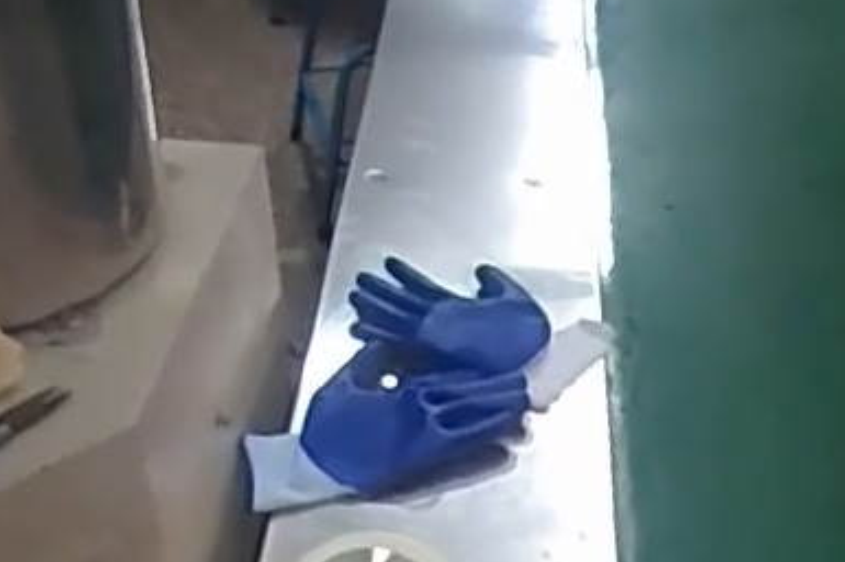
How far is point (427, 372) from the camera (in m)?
0.951
